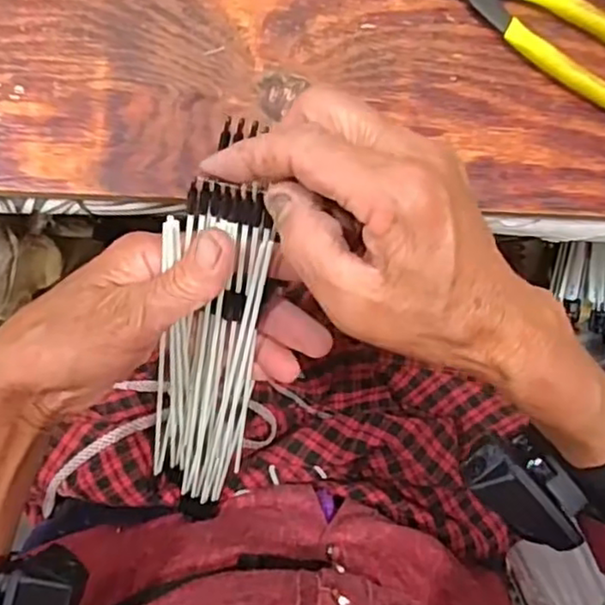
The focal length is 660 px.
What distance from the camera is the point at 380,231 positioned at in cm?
24.2

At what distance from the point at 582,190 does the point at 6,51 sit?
0.322 metres

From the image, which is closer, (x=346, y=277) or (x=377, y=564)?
(x=346, y=277)

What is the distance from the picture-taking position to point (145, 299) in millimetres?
294

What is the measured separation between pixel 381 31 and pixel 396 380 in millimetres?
295

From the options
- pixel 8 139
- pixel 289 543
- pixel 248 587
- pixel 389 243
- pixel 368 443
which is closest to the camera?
pixel 389 243

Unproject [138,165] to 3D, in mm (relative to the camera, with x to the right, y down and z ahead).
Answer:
(-86, -72, 352)

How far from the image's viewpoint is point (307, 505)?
46.4 centimetres

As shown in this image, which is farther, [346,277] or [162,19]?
[162,19]

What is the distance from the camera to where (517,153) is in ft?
1.225

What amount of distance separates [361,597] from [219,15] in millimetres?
304

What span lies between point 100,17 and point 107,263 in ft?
0.470

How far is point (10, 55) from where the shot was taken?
350 mm

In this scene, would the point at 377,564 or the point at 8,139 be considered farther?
the point at 377,564

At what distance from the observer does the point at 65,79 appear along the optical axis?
0.351m

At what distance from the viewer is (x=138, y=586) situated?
41.5 cm

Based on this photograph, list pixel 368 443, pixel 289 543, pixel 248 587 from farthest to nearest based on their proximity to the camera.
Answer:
1. pixel 368 443
2. pixel 289 543
3. pixel 248 587

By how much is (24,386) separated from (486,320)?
0.201 meters

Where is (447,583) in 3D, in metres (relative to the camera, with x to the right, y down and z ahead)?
(0.099, 0.192, 0.452)

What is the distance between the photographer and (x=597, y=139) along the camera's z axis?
37.6cm

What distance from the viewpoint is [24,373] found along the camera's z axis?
295 millimetres

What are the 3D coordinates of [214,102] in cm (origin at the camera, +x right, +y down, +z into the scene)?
(-4.7, -10.8, 36.0)

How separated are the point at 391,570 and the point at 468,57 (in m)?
0.323
